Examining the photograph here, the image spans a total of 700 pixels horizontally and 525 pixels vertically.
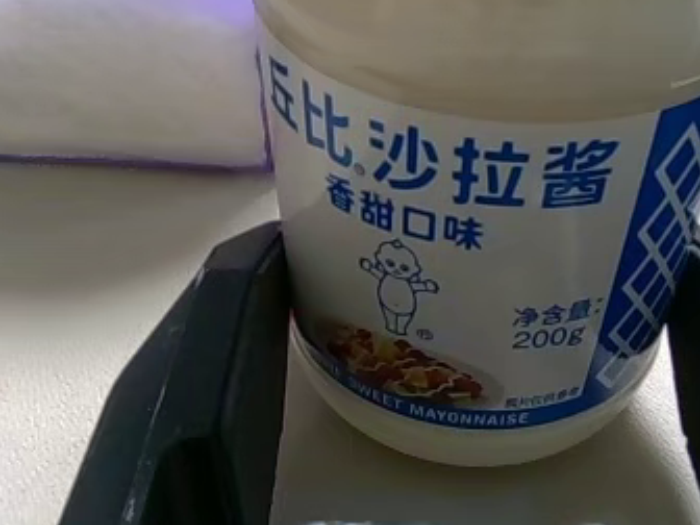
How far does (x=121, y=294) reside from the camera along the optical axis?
14.0 centimetres

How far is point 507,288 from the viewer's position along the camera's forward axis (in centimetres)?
8.0

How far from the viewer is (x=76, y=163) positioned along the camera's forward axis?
0.163m

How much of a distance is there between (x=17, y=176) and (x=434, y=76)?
0.394 ft

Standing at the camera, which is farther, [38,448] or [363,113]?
[38,448]

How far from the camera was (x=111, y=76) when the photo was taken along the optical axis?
0.141 metres

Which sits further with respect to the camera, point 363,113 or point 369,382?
point 369,382

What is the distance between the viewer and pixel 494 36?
64mm

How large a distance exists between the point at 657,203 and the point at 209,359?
0.045m

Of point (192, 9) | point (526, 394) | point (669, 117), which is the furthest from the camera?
point (192, 9)

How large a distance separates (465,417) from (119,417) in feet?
0.133

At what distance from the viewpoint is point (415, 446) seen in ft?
0.338

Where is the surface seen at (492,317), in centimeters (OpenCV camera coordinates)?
(1.5, 0.6, 8.4)

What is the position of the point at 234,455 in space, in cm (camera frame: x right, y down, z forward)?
(-1.0, 1.7, 7.4)

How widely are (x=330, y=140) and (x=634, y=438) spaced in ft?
0.220

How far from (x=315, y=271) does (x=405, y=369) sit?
1.5 cm

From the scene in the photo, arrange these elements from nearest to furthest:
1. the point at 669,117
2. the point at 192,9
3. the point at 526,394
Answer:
the point at 669,117
the point at 526,394
the point at 192,9

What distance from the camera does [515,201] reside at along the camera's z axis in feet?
0.239

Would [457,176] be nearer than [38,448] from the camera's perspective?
Yes

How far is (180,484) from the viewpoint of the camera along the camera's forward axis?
7.2 centimetres

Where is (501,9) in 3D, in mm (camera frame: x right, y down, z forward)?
(12, -20, 63)

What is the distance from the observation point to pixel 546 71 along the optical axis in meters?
0.064

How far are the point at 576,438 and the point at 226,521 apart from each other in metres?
0.048
